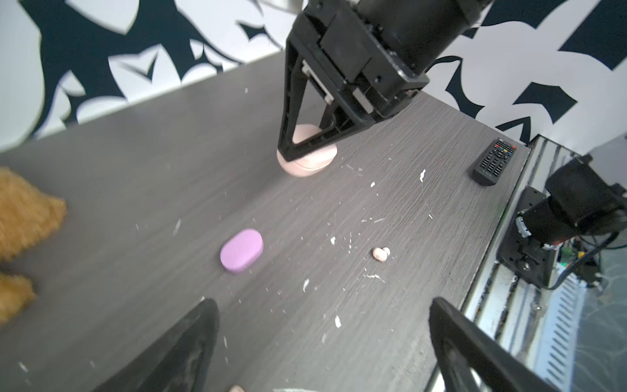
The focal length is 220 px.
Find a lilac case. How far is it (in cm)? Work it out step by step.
Position in the image: (242, 249)
Edges: (232, 237), (252, 263)
Apparent size = √((252 − 232)² + (263 − 237)²) = 33 px
Physical size ≈ 4.5 cm
Distance = focal length × physical size / apparent size = 220 × 4.5 / 33 = 30.0 cm
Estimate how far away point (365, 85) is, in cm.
12.6
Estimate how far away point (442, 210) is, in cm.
40.5
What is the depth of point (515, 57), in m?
0.52
